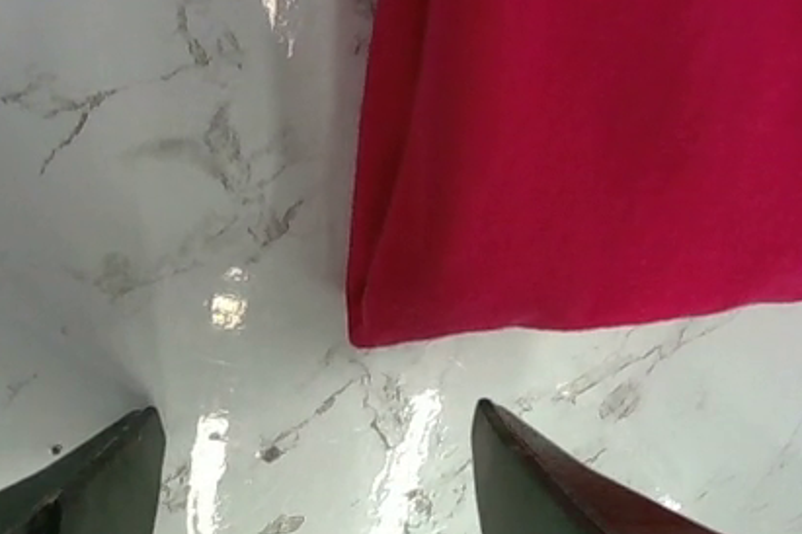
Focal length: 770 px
Along the tool's pointing axis, how far past the tip is the cloth at (650, 96)? (in m)
0.026 m ahead.
For alignment with the cloth at (650, 96), what lateral step should the arm take? (in m)
Best guess: 0.054 m right.
